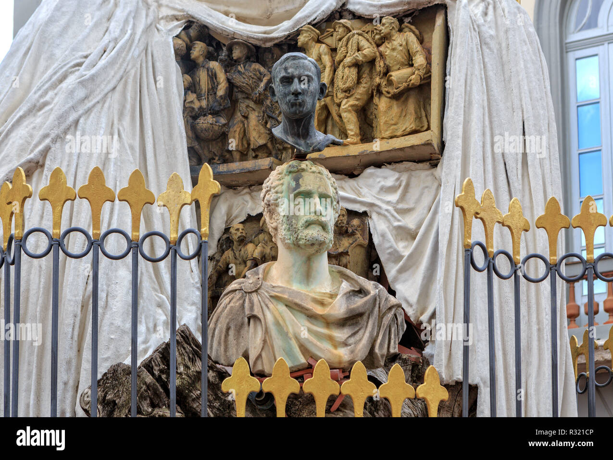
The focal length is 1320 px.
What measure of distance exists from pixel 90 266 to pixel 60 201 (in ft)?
5.95

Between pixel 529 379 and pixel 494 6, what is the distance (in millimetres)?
2199

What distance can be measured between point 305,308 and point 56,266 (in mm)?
1253

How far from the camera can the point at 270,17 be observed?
25.8 ft

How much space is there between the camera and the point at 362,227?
731 cm

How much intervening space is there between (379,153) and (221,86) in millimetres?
1069

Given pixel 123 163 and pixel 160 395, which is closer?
pixel 160 395

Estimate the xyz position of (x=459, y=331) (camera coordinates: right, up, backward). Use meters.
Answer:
(0.76, -0.51, -6.57)

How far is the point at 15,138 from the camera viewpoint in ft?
23.2

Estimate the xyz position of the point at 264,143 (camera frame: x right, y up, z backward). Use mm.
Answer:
(-243, 502, -7664)

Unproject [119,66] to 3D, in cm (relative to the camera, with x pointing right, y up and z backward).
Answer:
(-106, 93, -747)

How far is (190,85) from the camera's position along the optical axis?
783 centimetres

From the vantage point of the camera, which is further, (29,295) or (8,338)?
(29,295)

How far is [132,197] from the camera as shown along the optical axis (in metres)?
5.03

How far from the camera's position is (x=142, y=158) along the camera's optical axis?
24.3ft

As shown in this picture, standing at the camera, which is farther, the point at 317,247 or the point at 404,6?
the point at 404,6

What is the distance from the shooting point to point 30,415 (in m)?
6.39

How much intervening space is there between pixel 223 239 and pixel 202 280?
244cm

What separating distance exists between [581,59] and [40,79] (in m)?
3.45

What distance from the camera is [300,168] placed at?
595 cm

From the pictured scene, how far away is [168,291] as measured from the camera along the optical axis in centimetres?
698
